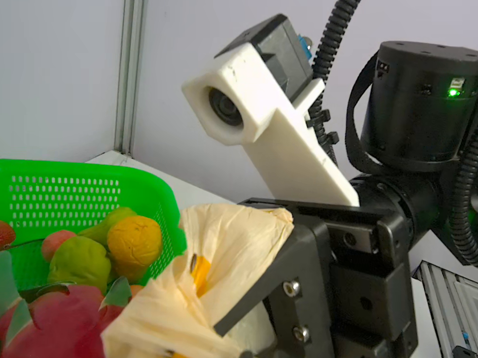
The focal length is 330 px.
Prompt: will need to grip the yellow fake fruit seen at x=134, y=236, how wide is it
I need it in cm. Reply in plain English.
Response: It measures about 6.4 centimetres.

Prompt: How far from the camera would you say the green basket is? I need it in cm. Reply in plain English.
Response: About 45.2 centimetres from the camera.

Prompt: Estimate the distance from the camera to the yellow fake fruit seen at x=134, y=236. I need it in cm. Reply in plain English.
Response: Its depth is about 40.0 centimetres.

